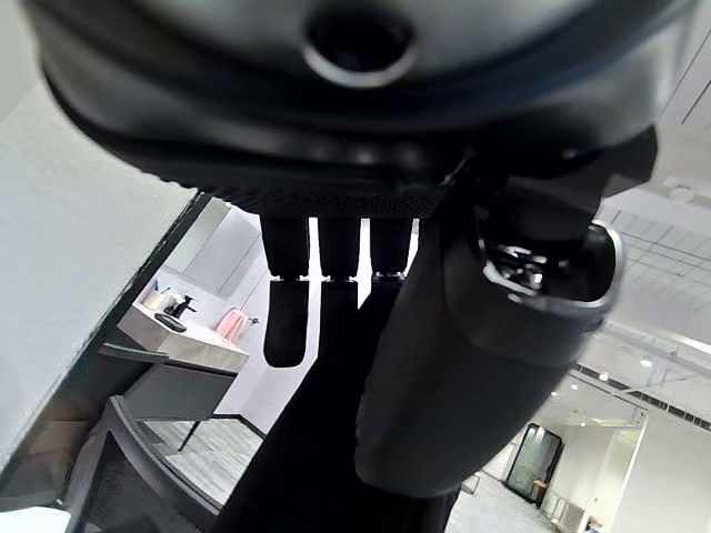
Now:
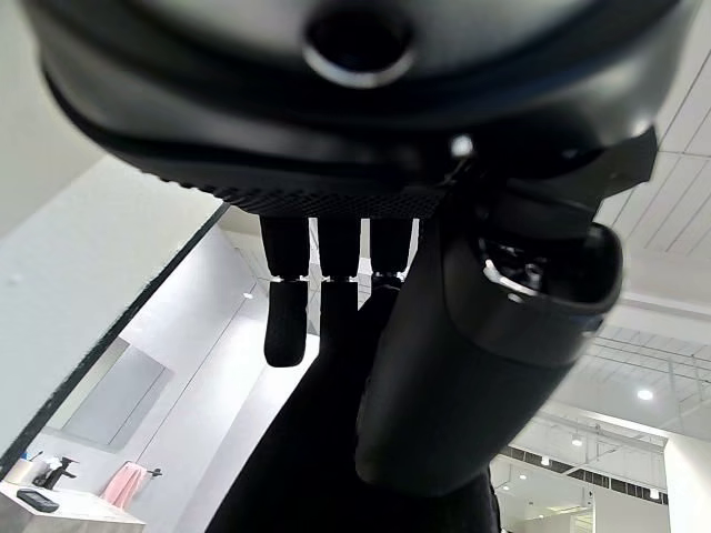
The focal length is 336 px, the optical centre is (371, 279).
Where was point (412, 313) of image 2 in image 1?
on the gripper
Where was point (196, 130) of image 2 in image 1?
on the gripper
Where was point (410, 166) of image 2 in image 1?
on the gripper
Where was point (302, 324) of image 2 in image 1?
on the gripper
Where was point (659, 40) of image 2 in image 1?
on the gripper
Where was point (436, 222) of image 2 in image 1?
on the gripper
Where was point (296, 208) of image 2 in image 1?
on the gripper
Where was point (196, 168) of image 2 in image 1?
on the gripper
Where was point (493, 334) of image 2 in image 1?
on the gripper
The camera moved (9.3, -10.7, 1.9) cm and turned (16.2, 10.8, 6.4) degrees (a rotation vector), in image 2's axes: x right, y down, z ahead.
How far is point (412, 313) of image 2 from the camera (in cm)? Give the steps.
Same point in image 1: it moves with the camera, so can't triangulate
Depth ≈ 7.3 cm
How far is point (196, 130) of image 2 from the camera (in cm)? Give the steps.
Same point in image 1: it moves with the camera, so can't triangulate
Depth ≈ 5.8 cm
